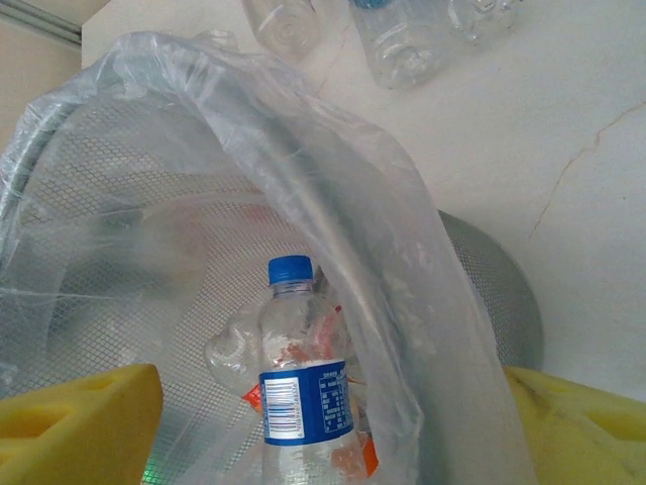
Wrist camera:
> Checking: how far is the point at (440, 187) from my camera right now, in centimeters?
34.8 centimeters
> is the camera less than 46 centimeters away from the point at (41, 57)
No
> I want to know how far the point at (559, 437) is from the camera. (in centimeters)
6.9 centimeters
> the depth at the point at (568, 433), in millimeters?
67 millimeters
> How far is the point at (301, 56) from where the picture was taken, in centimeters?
44.3 centimeters
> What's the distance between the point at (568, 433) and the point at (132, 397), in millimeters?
82 millimeters
